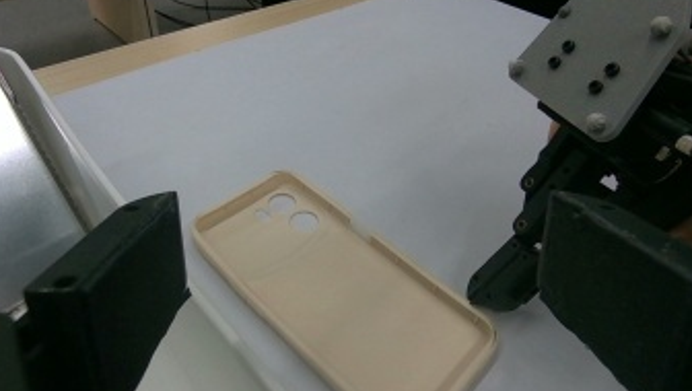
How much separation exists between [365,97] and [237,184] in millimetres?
157

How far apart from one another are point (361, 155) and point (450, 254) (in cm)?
10.4

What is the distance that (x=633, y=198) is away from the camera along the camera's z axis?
190 mm

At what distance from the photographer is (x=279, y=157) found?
323mm

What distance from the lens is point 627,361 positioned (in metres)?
0.075

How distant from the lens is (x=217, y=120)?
349mm

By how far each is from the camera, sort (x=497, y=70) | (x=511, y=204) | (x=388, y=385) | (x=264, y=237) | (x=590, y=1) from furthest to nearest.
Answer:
(x=497, y=70)
(x=511, y=204)
(x=264, y=237)
(x=388, y=385)
(x=590, y=1)

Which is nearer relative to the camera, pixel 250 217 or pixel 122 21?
pixel 250 217

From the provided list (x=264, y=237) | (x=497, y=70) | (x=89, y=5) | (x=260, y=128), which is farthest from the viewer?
(x=89, y=5)

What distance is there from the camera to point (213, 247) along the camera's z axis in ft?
0.832

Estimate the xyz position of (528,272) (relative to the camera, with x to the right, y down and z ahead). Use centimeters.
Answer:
(8.8, 3.7, 22.0)

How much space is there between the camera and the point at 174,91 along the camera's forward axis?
376 millimetres

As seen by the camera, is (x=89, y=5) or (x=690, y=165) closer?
(x=690, y=165)

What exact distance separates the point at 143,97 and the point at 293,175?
0.536 feet

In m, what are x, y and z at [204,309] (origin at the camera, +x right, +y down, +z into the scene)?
(-0.040, 0.032, 0.126)

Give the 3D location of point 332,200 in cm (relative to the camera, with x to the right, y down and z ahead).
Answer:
(-0.9, 0.3, 28.9)

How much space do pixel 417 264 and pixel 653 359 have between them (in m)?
0.189

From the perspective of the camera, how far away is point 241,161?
1.034 ft

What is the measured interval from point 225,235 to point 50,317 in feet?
0.665

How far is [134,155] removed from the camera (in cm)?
30.8

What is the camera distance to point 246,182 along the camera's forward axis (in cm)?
30.0

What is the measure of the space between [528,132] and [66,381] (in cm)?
37.9

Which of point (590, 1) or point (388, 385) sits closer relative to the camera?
point (590, 1)
